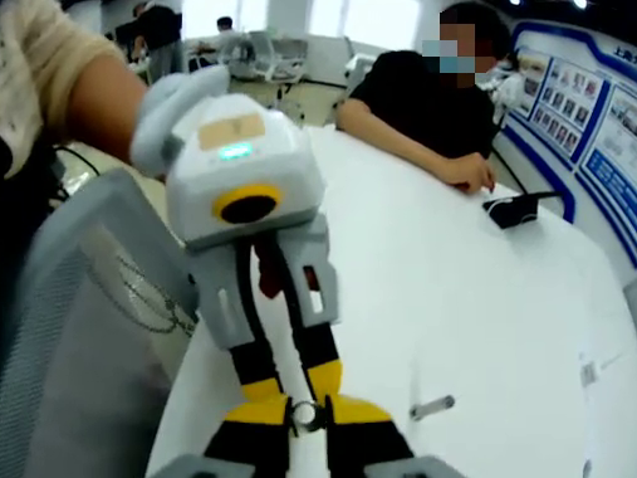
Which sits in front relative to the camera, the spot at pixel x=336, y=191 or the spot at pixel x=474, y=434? spot at pixel x=474, y=434
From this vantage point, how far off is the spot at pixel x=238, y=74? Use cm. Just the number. 359.5
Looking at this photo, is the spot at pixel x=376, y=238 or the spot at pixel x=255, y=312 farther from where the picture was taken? spot at pixel x=376, y=238
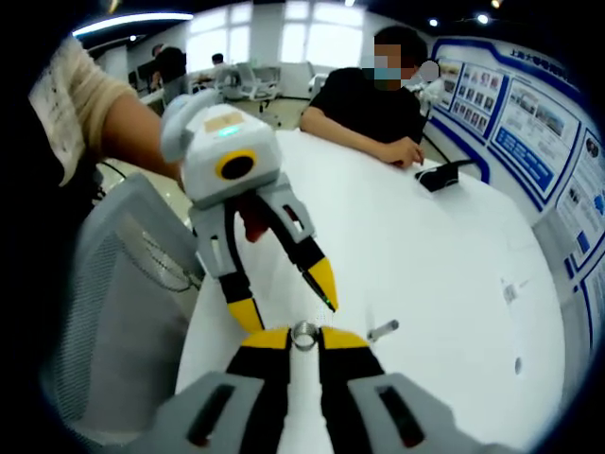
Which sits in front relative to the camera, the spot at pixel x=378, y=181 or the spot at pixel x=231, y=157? spot at pixel x=231, y=157
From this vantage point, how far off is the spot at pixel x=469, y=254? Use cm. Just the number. 31.3
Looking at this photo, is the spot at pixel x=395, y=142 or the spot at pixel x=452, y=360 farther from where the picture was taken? spot at pixel x=395, y=142
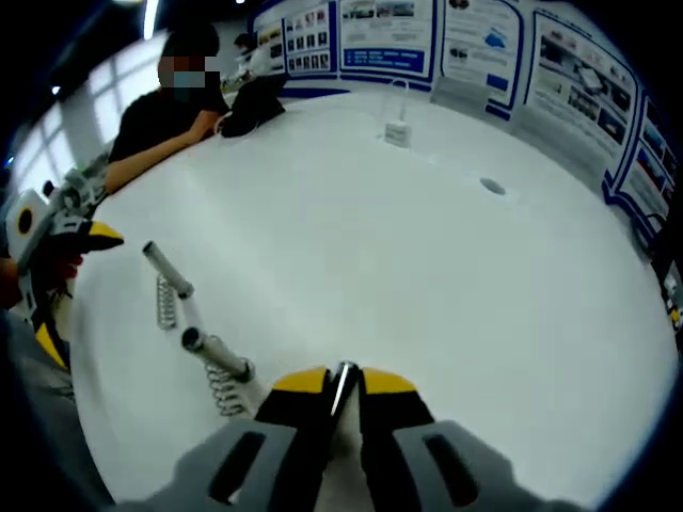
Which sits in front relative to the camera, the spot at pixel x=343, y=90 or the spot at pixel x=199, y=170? spot at pixel x=199, y=170
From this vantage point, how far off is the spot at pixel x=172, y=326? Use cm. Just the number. 13.2
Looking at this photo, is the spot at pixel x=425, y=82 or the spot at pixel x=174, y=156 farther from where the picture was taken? spot at pixel x=425, y=82
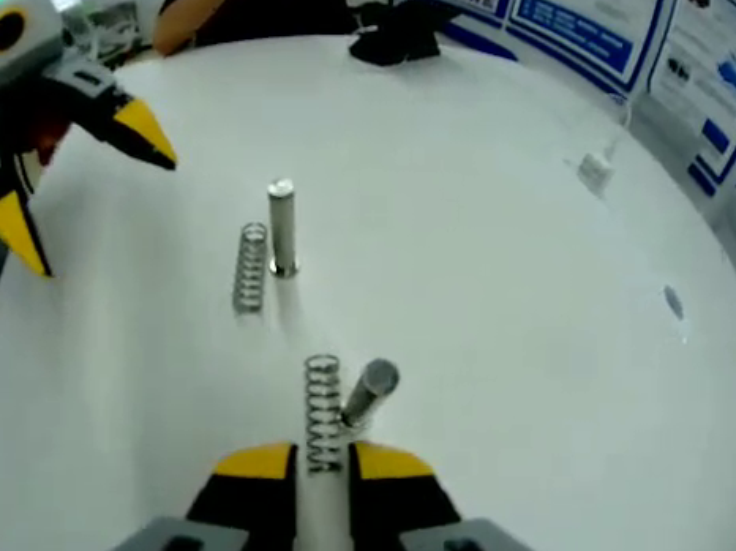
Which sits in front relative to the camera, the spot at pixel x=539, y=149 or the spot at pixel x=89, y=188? spot at pixel x=89, y=188
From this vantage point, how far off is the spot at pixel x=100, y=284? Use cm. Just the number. 15.1
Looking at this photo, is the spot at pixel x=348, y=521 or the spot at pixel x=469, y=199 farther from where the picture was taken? spot at pixel x=469, y=199
